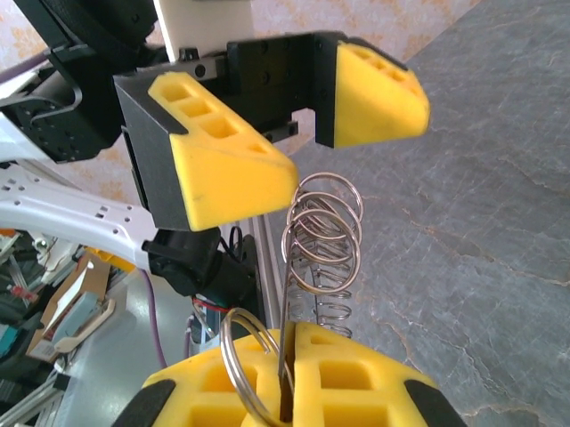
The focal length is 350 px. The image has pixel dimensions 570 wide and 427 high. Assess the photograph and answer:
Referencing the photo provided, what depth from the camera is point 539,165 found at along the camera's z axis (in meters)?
0.32

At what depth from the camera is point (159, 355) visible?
0.53 m

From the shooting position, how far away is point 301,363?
69mm

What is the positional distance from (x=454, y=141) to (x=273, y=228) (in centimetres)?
28.0

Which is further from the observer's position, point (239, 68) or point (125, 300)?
point (125, 300)

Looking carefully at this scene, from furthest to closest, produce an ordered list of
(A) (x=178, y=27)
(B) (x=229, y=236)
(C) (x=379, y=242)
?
(B) (x=229, y=236) → (C) (x=379, y=242) → (A) (x=178, y=27)

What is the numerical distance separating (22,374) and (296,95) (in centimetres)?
320.8

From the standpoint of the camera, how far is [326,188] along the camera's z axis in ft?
1.70

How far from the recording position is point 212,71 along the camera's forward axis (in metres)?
0.17

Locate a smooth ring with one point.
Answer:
[226,355]

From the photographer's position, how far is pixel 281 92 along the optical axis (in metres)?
0.19

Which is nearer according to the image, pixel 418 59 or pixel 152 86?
pixel 152 86

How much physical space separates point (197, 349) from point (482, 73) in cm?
53.0

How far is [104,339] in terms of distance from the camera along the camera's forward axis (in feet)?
2.30

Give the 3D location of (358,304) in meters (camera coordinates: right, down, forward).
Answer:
(0.071, 0.096, 0.355)

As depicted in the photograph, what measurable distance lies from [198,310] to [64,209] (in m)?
0.22

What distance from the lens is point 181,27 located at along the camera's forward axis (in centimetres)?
15.7

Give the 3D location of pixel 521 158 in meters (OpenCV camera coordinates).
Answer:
(0.225, -0.050, 0.333)
